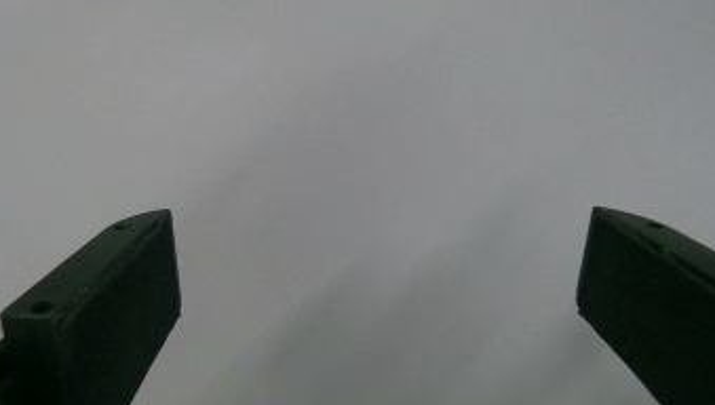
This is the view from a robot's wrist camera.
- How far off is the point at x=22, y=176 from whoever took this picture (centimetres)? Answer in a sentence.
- From the look of it, the point at x=22, y=176 is 17.9 cm from the camera.
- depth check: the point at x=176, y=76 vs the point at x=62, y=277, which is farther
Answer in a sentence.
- Of the point at x=176, y=76 and the point at x=62, y=277, the one with the larger depth is the point at x=176, y=76.
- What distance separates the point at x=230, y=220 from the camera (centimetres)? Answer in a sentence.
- In camera coordinates, the point at x=230, y=220 has a depth of 15.4 cm.
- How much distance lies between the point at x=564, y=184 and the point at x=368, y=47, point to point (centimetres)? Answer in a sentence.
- The real-world distance between the point at x=564, y=184 and the point at x=368, y=47 is approximately 8.8 cm.
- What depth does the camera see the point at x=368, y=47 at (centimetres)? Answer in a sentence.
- In this image, the depth of the point at x=368, y=47 is roughly 17.9 cm.
